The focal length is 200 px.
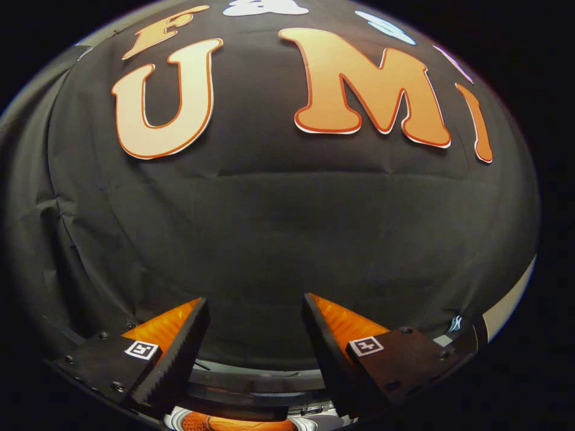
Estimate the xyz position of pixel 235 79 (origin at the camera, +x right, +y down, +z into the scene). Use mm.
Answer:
(-80, -290, 270)

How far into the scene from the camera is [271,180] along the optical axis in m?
0.358

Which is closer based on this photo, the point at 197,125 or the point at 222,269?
the point at 197,125

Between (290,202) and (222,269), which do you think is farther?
(222,269)

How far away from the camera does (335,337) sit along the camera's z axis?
0.084 metres

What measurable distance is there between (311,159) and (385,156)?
14.9 centimetres

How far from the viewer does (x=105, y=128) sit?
0.969 feet

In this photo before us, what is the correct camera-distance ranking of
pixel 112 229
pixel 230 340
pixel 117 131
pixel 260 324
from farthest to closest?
pixel 230 340, pixel 260 324, pixel 112 229, pixel 117 131

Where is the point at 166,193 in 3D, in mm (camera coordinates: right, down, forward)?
(-267, -60, 376)

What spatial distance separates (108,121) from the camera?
28.9 cm

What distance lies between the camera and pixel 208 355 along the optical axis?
2.114 ft

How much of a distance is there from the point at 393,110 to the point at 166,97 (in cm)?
45.1

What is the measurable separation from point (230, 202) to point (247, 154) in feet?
0.376

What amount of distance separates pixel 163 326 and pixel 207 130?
0.360 m

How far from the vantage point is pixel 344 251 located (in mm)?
422

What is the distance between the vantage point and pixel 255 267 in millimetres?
449

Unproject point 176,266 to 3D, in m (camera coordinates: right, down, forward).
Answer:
(-0.304, 0.163, 0.469)

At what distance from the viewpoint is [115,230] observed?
0.435m

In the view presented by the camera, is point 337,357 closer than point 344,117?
Yes

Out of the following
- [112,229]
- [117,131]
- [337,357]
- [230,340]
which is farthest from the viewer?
[230,340]

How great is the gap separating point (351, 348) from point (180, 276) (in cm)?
55.5

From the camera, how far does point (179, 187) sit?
369mm

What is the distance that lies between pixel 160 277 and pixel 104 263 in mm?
215
